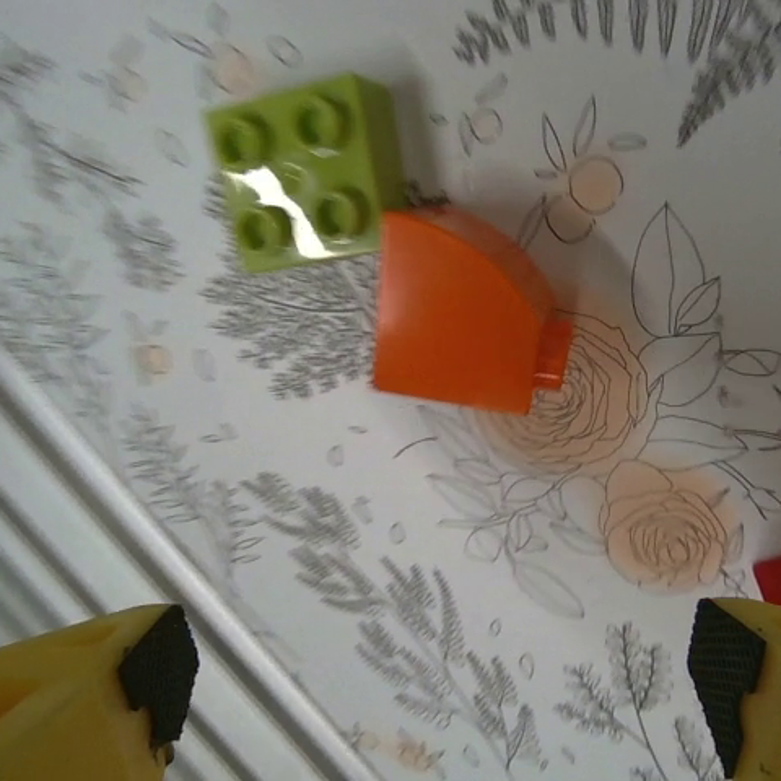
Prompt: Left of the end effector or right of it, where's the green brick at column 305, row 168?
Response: Left.

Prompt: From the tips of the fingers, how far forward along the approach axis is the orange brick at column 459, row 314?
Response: About 32 mm.

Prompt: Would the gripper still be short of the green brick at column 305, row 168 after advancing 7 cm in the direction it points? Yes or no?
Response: No.

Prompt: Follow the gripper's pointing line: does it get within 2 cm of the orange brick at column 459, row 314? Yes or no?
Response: No.

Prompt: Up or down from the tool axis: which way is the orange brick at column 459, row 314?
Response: Up.

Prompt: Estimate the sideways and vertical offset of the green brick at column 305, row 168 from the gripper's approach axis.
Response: Left by 25 mm / up by 59 mm.

